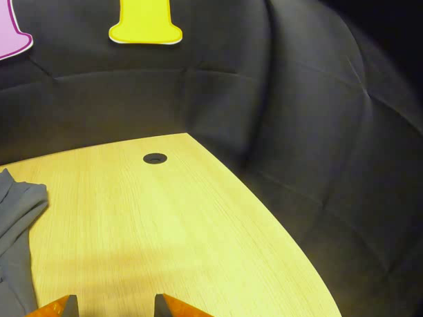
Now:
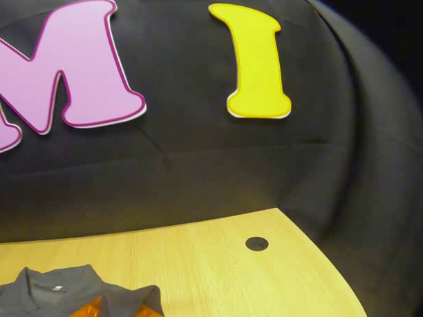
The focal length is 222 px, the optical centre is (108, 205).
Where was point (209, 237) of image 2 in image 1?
[106, 155]
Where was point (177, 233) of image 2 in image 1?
[77, 155]
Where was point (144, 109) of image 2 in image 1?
[31, 44]
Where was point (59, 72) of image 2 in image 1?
out of view
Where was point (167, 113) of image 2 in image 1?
[54, 46]
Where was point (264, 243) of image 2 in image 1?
[162, 158]
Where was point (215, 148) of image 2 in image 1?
[102, 71]
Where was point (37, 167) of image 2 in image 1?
out of view
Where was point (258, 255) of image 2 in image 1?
[154, 168]
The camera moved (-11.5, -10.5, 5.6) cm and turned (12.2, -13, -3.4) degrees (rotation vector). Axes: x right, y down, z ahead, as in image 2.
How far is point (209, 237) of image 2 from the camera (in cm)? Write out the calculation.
Same point in image 1: (106, 155)
Lens distortion: too large to triangulate
Depth by eye: about 48.3 cm
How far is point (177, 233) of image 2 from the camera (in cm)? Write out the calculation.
Same point in image 1: (77, 155)
Lens distortion: too large to triangulate
Depth by eye: about 52.5 cm
